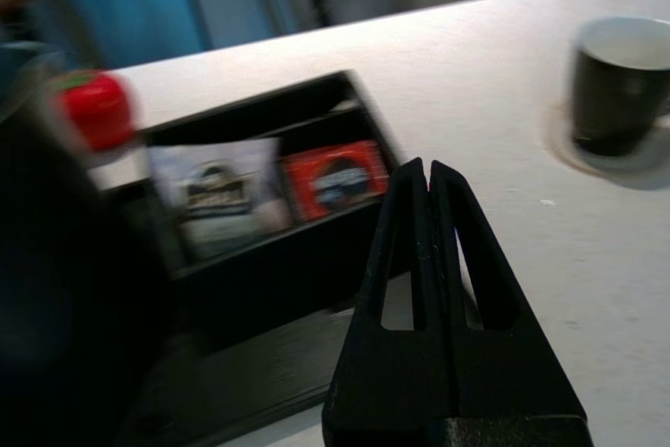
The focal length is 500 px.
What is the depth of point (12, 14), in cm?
111.0
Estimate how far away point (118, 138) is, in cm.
48.7
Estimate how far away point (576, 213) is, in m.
0.41
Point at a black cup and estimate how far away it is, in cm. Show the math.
Position in the image: (634, 54)
Opposite edges: (640, 141), (649, 19)
Size in the image = sqrt((649 - 640)^2 + (141 - 19)^2) = 122 px
True size ≈ 10.5 cm
Distance from the camera = focal length * true size / size in the image = 500 * 10.5 / 122 = 43.0 cm
